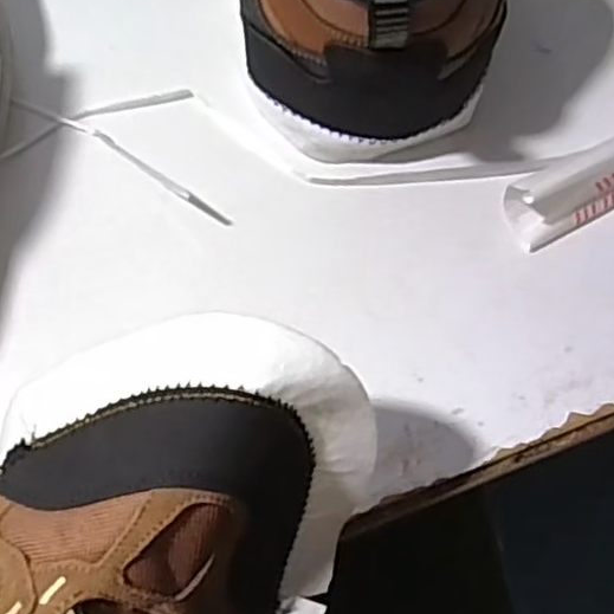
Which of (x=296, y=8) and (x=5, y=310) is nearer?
(x=296, y=8)

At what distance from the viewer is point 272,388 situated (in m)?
0.253

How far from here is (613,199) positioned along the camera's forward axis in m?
0.405

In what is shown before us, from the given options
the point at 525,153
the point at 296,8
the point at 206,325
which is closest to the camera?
the point at 206,325

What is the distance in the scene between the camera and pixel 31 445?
0.279 metres

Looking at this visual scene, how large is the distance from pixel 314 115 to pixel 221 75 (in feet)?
0.251

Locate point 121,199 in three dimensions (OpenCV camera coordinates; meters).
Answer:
(-0.095, -0.054, 0.406)

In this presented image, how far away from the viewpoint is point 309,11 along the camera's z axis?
0.339 meters

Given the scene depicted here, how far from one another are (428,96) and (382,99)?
0.027 meters

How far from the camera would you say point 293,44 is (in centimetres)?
35.7

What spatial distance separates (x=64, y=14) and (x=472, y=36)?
23.0 cm

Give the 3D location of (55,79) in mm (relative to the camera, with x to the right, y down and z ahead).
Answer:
(-135, -120, 430)

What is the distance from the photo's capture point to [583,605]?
3.391 ft

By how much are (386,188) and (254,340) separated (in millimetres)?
173

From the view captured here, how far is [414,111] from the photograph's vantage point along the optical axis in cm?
37.8

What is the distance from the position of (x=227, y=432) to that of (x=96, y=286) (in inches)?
6.59

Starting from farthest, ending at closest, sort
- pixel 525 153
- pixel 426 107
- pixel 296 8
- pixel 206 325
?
pixel 525 153
pixel 426 107
pixel 296 8
pixel 206 325

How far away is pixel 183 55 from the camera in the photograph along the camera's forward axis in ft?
1.424

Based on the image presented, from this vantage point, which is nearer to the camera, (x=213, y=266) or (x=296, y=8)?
(x=296, y=8)

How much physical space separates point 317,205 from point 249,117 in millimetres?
63

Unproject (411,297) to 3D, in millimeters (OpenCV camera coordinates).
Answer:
(52, -4, 389)

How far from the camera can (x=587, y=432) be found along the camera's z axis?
0.372 m
